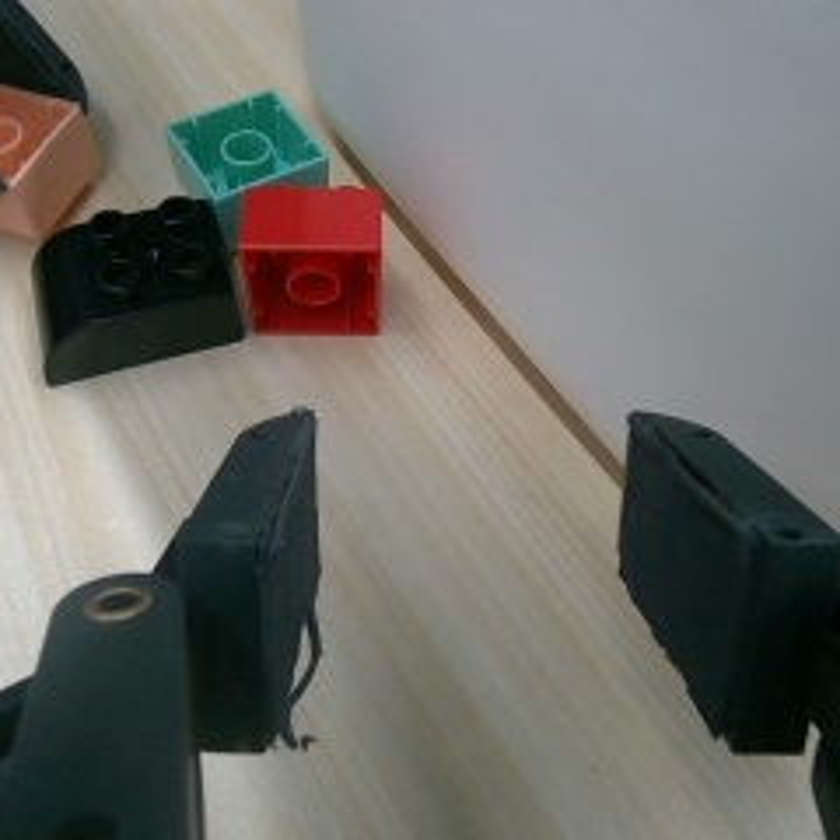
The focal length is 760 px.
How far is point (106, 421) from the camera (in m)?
0.177
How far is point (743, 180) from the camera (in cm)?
10.8
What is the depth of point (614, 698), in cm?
15.1
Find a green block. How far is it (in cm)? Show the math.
Location: (243, 148)
Endpoints: (192, 194), (298, 119)
Size in the image = sqrt((298 - 192)**2 + (194 - 119)**2) = 130 px
Physical size ~ 3.5 cm
Distance = focal length * physical size / size in the image = 760 * 3.5 / 130 = 20.5 cm
